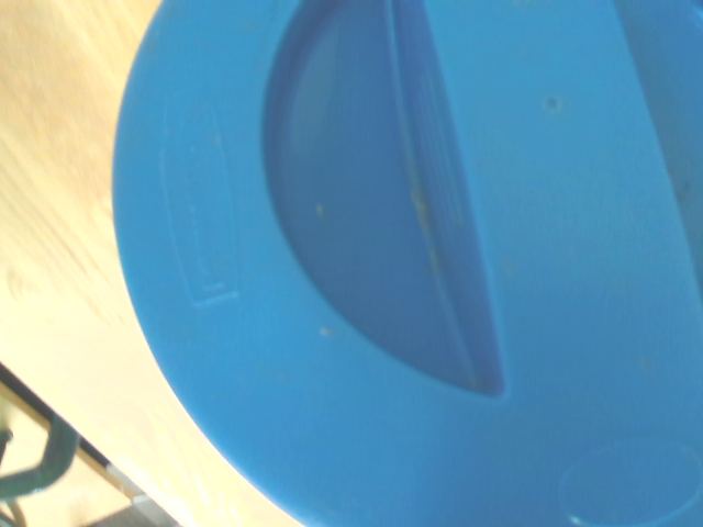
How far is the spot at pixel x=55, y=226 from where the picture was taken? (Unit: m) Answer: It's about 0.327 m away.
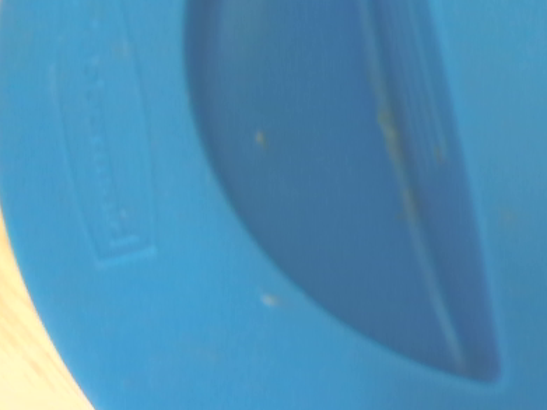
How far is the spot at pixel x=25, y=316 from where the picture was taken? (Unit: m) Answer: It's about 0.375 m away.
